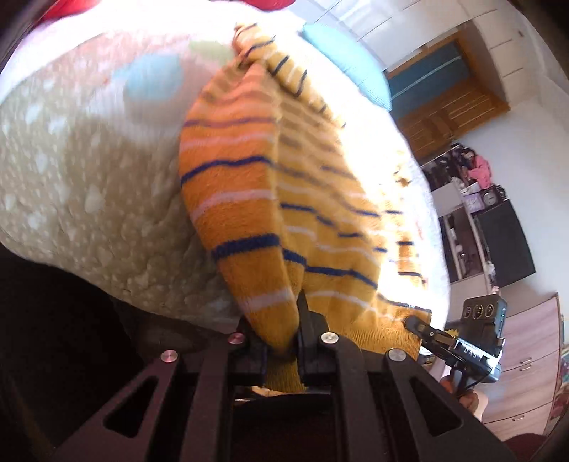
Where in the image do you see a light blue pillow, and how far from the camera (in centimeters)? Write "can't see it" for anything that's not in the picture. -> <348, 60>, 51.2 cm
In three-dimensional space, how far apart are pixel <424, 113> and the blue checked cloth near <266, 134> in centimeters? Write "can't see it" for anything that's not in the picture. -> can't see it
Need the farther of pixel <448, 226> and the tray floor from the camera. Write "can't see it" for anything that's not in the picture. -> can't see it
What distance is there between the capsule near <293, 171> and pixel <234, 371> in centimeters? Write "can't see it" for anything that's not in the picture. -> can't see it
